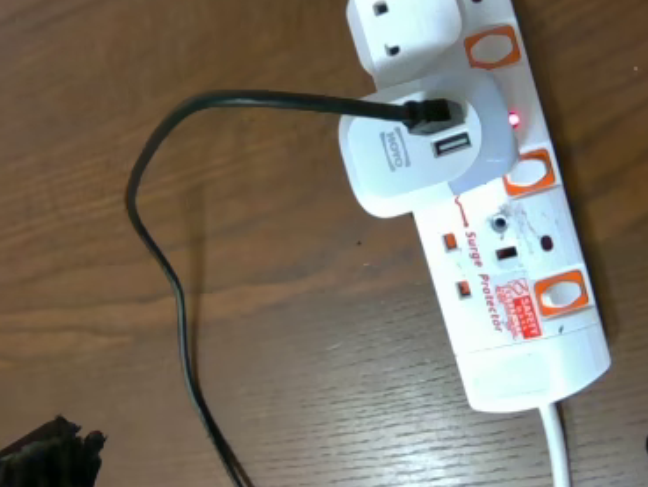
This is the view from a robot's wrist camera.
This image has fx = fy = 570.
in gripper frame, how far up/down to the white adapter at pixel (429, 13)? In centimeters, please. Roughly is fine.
up 6
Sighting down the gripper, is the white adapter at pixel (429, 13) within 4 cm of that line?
No.
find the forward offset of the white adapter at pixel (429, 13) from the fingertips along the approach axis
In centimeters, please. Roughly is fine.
19
